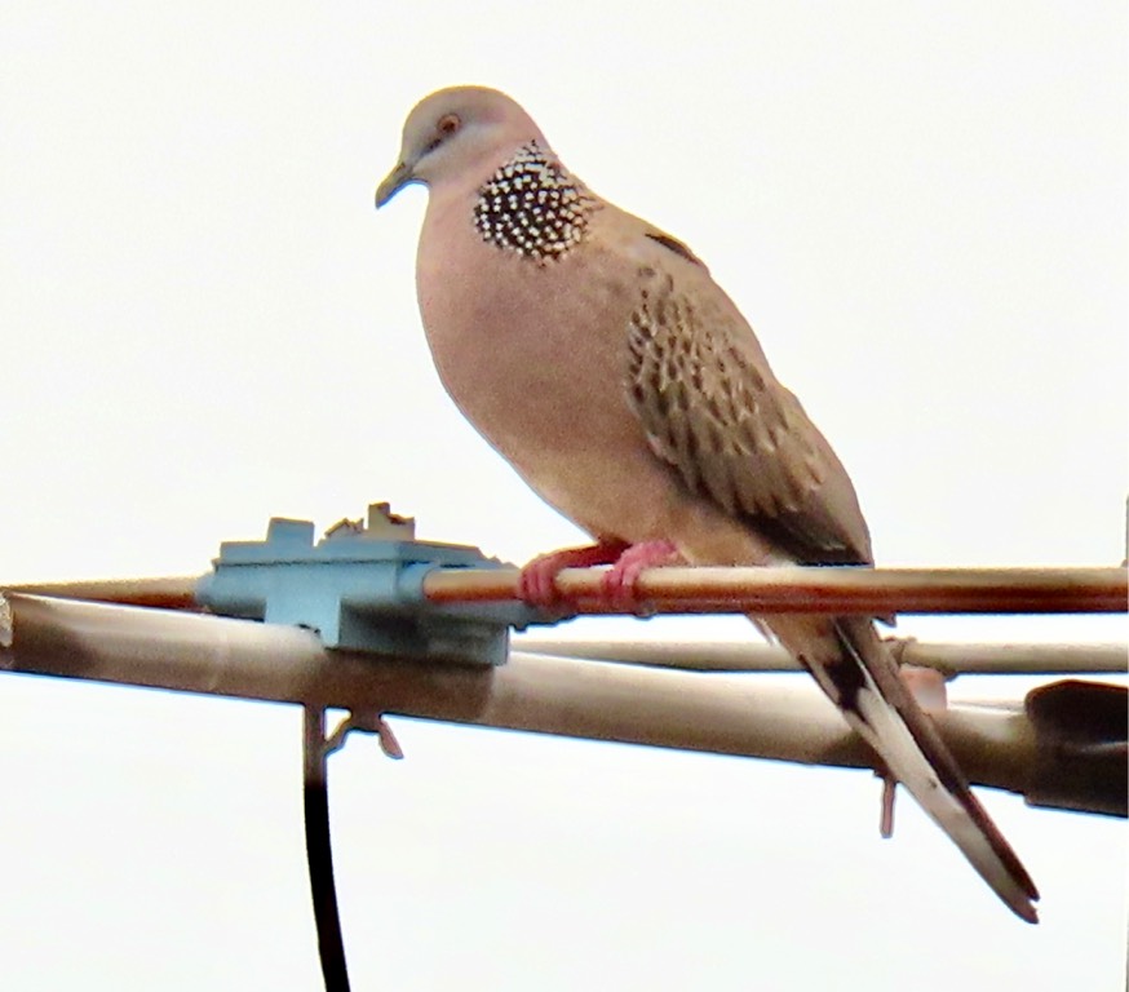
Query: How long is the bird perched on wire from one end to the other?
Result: The longest side of the bird perched on wire is approximately 32.1 cm.
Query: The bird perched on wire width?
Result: To fit around the bird perched on wire, the fingers should spread 10.4 cm.
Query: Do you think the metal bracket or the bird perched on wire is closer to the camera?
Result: Comparing the metal bracket with the bird perched on wire, the nearer to the camera is the metal bracket.
